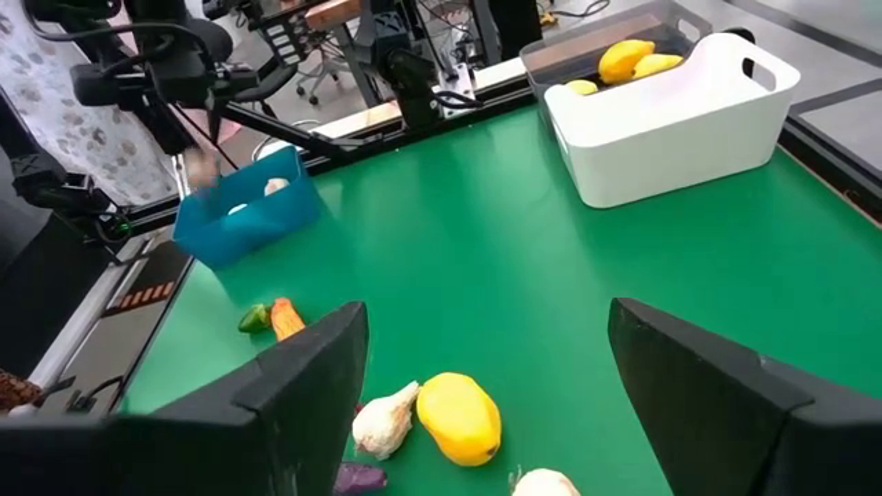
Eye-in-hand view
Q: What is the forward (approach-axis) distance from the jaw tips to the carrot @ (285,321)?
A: 288 millimetres
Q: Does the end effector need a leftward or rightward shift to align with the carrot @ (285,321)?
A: left
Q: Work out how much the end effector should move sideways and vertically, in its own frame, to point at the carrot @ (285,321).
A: left by 162 millimetres / down by 168 millimetres
